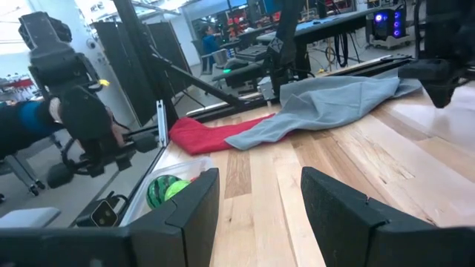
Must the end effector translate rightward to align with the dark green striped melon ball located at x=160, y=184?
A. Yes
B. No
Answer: B. No
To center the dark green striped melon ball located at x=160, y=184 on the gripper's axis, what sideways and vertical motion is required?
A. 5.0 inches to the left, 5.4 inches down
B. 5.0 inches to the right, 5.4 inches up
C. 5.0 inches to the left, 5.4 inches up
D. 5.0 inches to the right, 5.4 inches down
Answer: A. 5.0 inches to the left, 5.4 inches down
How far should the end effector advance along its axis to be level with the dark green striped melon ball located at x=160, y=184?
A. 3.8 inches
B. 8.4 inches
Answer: B. 8.4 inches
